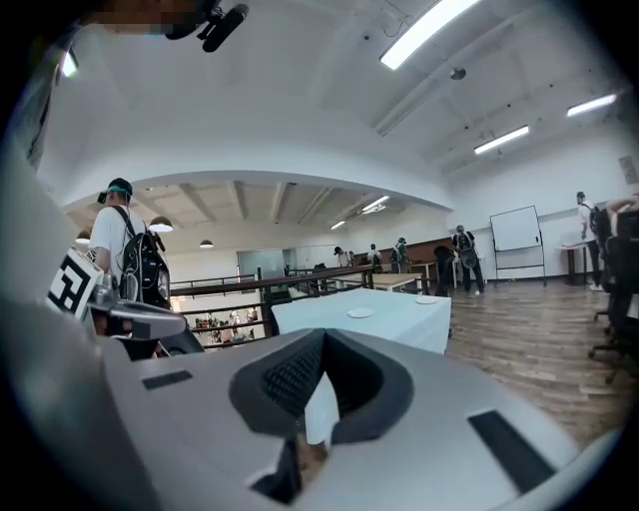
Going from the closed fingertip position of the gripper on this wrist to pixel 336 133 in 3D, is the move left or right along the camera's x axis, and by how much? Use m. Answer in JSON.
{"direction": "right", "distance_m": 0.182}

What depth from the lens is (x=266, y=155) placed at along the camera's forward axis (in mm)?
1471

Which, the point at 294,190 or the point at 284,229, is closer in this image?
the point at 294,190

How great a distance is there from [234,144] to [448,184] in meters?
5.119

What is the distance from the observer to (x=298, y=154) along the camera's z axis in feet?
5.388

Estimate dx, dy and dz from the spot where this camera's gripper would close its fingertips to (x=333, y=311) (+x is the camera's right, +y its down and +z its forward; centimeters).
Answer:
(6.5, 35.8, 88.0)

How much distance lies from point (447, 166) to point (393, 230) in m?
2.905

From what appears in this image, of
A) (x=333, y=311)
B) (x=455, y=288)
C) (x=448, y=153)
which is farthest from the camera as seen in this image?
(x=455, y=288)

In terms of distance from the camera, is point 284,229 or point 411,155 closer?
point 411,155

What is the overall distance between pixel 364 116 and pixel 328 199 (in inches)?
131.67

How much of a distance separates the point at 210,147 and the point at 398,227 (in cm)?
573.7

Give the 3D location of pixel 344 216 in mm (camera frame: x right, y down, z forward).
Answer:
(814, -1514, 6160)

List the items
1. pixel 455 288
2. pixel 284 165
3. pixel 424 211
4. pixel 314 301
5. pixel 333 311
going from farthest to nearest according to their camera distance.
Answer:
pixel 424 211 → pixel 455 288 → pixel 284 165 → pixel 314 301 → pixel 333 311

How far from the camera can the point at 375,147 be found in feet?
7.447

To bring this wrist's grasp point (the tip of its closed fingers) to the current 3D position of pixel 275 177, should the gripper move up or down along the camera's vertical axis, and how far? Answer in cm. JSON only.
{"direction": "up", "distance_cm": 92.1}

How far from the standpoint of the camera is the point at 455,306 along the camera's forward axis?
6.976 feet

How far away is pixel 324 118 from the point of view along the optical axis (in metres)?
1.889

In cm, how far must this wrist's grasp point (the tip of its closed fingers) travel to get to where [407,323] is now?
72.2

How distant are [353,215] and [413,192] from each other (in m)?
3.229

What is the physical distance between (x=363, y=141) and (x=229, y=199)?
186.77 inches

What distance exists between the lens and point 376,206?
15.906 feet

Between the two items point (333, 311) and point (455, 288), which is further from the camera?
point (455, 288)

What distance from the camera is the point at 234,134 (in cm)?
133.0

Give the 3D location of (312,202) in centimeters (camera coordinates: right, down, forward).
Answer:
(-51.5, -190.7, 553.0)

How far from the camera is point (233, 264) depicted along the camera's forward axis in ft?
19.268

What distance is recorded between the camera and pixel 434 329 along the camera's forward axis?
682 millimetres

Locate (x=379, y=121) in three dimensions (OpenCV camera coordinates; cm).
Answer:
(100.8, -243.5, 216.9)
